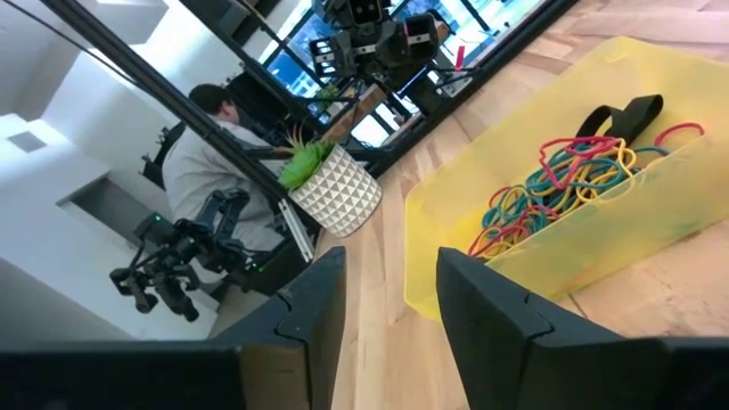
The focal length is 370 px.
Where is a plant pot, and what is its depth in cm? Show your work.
Pixel: (337, 197)
Edges: (316, 172), (366, 220)
Span in the image = √((366 - 316)² + (220 - 172)²) = 69 px
Actual span ≈ 12.3 cm
Distance from the camera = focal length × actual span / span in the image = 370 × 12.3 / 69 = 66.0 cm
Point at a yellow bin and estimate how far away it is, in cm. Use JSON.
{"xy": [672, 201], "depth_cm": 22.0}
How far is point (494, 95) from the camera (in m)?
0.619
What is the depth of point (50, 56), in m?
3.372
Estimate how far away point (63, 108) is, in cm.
362.9
